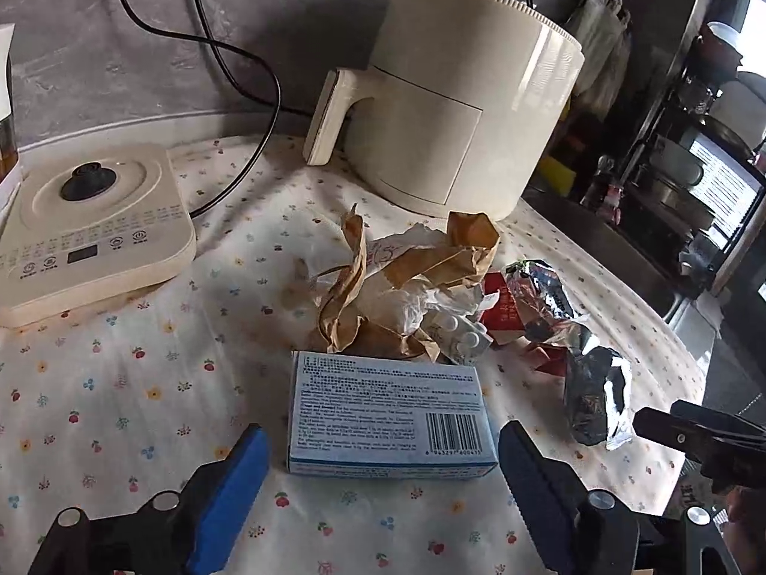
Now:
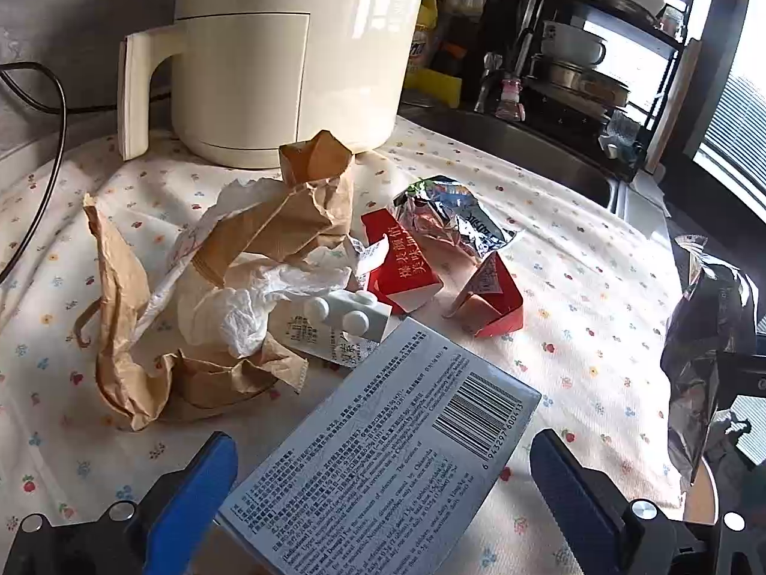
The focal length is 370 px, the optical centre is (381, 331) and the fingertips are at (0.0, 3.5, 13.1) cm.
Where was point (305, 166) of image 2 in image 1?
[465, 231]
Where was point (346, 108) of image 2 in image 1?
[487, 184]
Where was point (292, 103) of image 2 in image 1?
[452, 171]
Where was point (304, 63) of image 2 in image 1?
[469, 145]
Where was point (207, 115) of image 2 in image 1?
[385, 155]
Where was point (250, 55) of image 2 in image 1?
[431, 125]
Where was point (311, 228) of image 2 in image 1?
[461, 272]
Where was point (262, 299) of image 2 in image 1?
[424, 305]
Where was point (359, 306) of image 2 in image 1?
[475, 330]
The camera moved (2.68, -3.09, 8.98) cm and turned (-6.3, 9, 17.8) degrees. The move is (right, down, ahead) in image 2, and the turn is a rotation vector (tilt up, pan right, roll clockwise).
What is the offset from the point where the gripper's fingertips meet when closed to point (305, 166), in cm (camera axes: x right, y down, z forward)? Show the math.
In image 1: (465, 231)
Lens distortion: too large to triangulate
Estimated depth ≈ 14.8 cm
Right of the camera ≈ -3.3 cm
Down from the camera ≈ -7.2 cm
Offset = (right, down, depth) - fingertips = (-3.3, -7.2, 14.8) - (0.0, 3.5, 13.1) = (-3.3, -10.7, 1.7) cm
Is that point where the fingertips would close? no
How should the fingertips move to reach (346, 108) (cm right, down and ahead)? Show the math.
In image 1: (487, 184)
Lens distortion: too large to triangulate
Estimated depth ≈ 26.2 cm
Right of the camera ≈ -2.9 cm
Down from the camera ≈ -18.2 cm
Offset = (right, down, depth) - fingertips = (-2.9, -18.2, 26.2) - (0.0, 3.5, 13.1) = (-2.9, -21.7, 13.1) cm
Is that point where the fingertips would close? no
